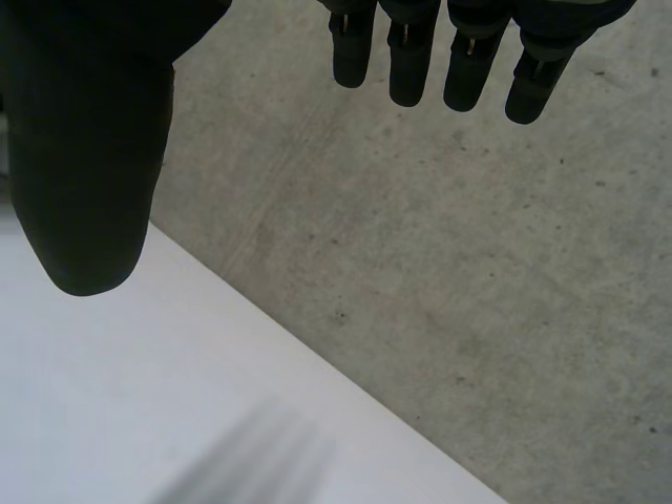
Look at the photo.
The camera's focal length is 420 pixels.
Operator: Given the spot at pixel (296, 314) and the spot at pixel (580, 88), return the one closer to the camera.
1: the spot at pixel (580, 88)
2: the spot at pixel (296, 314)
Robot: 1
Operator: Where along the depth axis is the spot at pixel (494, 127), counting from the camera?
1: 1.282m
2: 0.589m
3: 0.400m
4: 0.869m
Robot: 2
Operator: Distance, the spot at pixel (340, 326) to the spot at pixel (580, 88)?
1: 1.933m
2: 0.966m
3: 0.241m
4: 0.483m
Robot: 4
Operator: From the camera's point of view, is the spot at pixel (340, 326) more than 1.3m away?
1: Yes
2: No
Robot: 2
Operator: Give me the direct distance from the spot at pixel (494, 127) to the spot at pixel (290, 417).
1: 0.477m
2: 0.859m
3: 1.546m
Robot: 1
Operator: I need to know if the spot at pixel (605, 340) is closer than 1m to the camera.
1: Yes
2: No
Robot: 1
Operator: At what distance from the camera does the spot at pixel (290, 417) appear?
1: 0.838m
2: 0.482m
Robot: 2
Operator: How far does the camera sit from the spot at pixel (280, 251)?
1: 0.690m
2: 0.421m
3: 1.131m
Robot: 1
